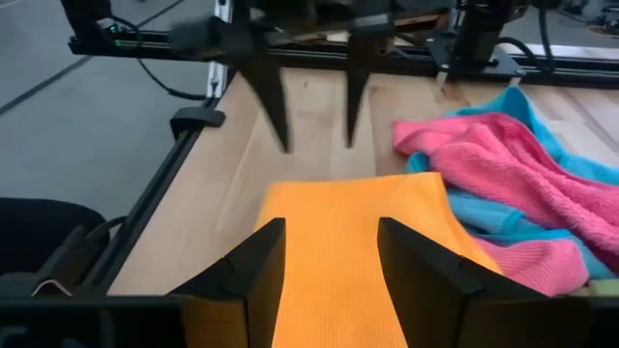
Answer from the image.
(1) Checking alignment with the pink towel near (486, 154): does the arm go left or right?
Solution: Right
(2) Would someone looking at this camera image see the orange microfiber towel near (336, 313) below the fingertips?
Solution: Yes
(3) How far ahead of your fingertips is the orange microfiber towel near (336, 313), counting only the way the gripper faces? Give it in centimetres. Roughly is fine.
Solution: Roughly 5 centimetres
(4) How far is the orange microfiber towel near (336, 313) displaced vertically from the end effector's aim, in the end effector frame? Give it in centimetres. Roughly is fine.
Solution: Down 8 centimetres
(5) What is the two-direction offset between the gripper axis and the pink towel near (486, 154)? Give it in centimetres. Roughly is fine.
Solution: Right 14 centimetres and down 2 centimetres
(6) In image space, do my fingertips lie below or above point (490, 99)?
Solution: Below
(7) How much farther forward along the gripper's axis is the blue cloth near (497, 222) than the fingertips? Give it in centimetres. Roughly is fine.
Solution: Roughly 10 centimetres
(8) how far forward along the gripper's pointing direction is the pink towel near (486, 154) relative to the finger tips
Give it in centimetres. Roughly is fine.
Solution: Roughly 16 centimetres
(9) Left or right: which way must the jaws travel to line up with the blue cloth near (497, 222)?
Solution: Right
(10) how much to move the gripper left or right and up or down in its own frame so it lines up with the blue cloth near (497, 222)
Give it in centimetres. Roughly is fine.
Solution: Right 13 centimetres and down 6 centimetres
